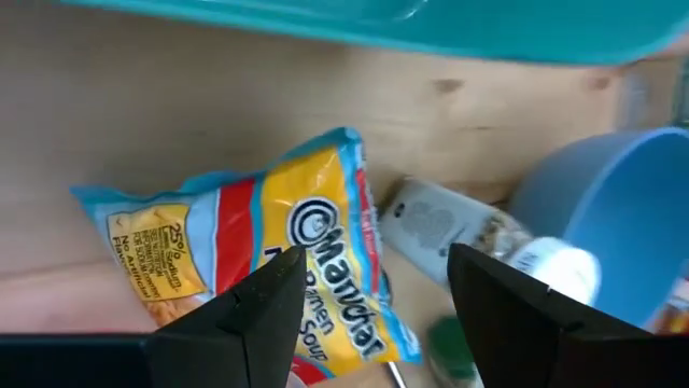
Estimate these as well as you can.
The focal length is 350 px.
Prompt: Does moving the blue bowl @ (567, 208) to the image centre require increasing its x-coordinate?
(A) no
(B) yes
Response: A

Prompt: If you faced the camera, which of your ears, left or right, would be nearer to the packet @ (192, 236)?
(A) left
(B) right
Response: B

